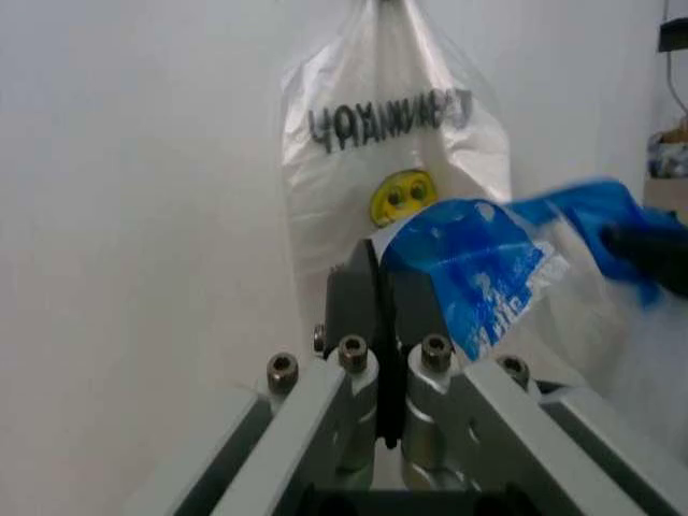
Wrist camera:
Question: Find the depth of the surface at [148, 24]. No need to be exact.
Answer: Approx. 14 inches.

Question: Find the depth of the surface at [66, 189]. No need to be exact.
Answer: Approx. 14 inches.

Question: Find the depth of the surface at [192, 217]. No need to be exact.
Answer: Approx. 16 inches.

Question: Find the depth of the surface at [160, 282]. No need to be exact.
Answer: Approx. 16 inches.

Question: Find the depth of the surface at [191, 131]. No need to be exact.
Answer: Approx. 15 inches.

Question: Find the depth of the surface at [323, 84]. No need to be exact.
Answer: Approx. 16 inches.

